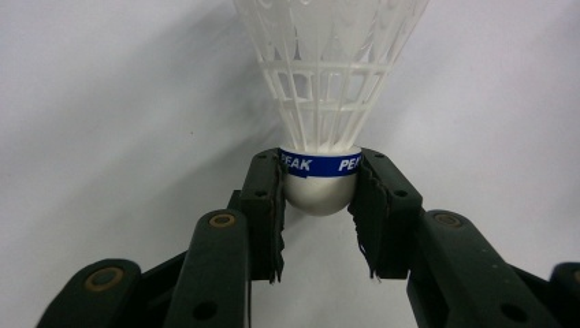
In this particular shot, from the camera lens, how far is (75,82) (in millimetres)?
120

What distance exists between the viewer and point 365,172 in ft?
0.287

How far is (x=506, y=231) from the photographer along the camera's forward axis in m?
0.139

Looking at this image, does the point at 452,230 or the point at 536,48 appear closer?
the point at 452,230

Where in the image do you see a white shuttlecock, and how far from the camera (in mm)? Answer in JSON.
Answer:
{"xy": [328, 103], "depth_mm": 67}

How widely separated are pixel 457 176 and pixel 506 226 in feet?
0.113

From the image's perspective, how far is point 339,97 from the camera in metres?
0.067

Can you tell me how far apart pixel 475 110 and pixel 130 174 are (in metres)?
0.156

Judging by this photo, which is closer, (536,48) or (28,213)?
(28,213)

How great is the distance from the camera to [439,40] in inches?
5.34

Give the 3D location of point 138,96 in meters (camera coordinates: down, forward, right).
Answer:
(-0.028, 0.123, -0.063)

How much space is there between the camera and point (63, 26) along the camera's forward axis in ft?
0.392

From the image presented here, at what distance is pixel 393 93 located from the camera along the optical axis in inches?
5.26

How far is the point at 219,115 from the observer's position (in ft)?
0.413

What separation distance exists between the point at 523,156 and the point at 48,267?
21.5 centimetres

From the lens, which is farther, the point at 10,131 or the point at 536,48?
the point at 536,48

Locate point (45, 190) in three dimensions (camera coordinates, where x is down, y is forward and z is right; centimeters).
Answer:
(1.1, 11.9, -9.9)

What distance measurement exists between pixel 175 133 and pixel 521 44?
0.165 meters
